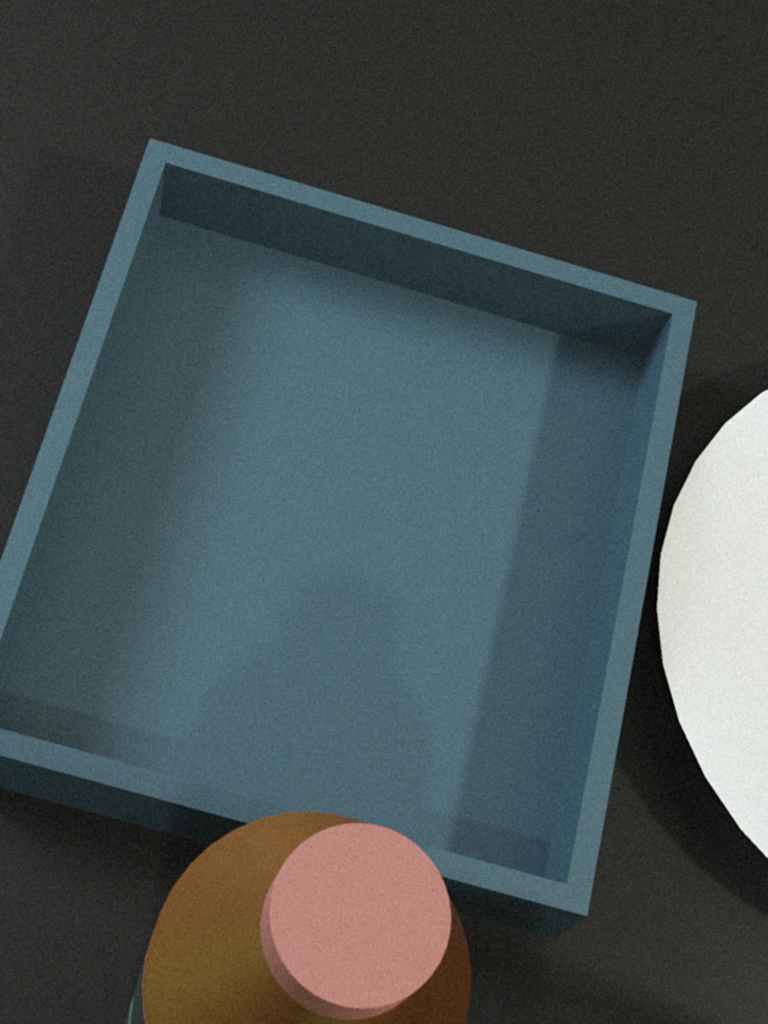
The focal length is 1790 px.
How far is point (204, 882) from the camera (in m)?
0.337
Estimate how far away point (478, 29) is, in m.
0.609
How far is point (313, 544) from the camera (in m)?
0.519
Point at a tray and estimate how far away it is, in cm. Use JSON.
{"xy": [342, 534], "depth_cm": 52.2}
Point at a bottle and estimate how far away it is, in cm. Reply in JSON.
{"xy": [308, 933], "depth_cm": 29.0}
